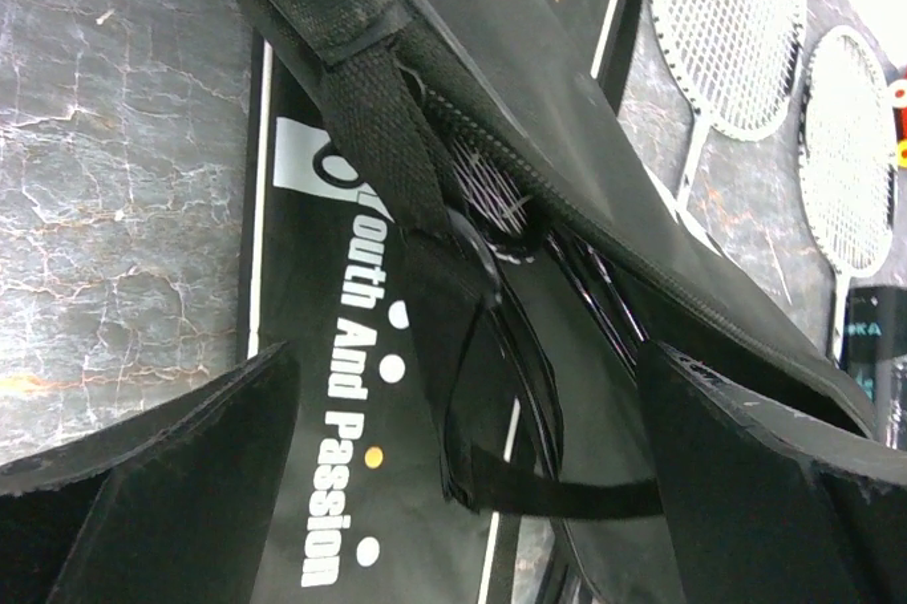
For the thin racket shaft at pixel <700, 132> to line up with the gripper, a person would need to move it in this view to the left.
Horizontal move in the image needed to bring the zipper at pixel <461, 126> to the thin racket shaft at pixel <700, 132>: right.
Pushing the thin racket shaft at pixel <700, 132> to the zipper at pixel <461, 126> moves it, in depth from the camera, closer
